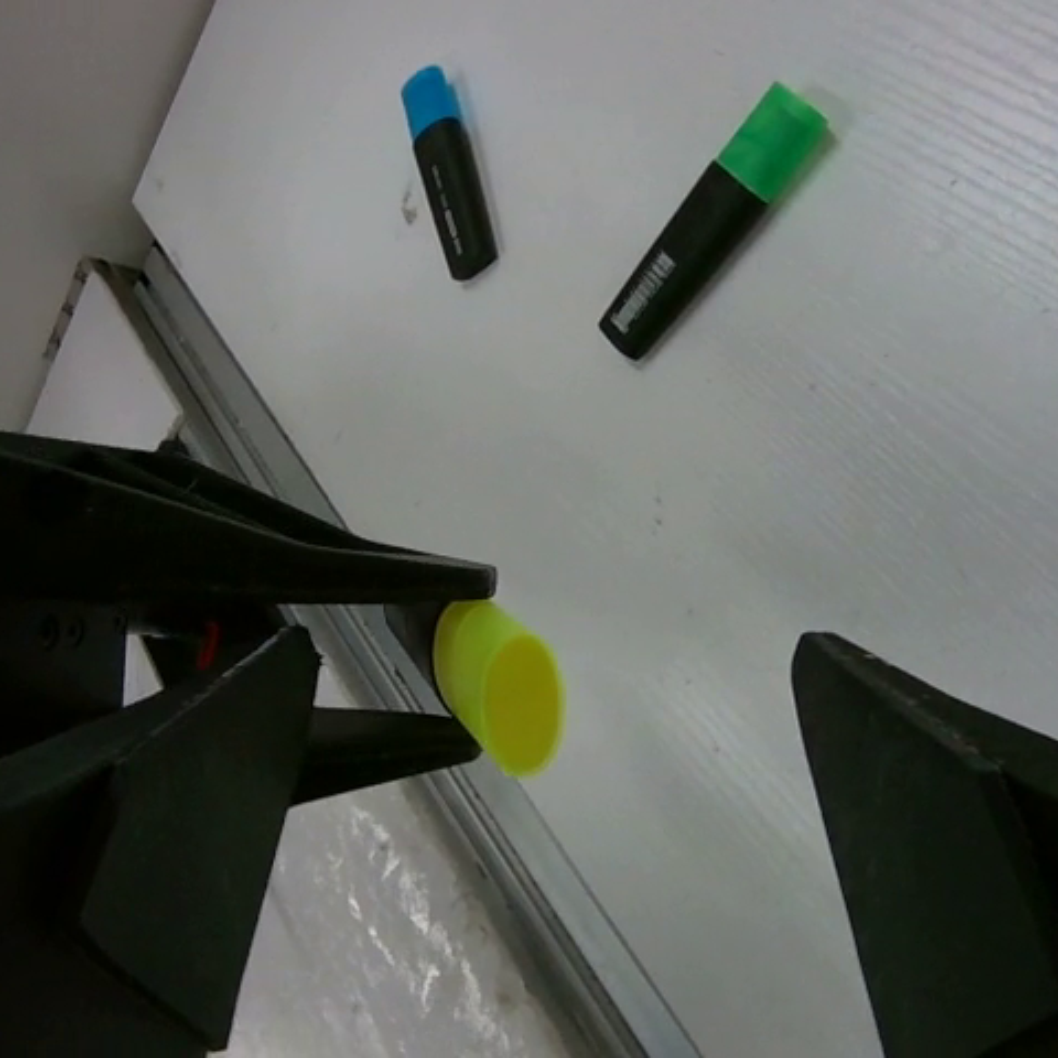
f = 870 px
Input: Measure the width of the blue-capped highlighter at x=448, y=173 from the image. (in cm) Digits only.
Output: 2.7
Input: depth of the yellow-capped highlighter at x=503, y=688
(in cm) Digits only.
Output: 14.9
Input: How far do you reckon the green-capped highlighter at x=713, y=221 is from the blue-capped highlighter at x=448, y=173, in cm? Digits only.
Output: 14.6
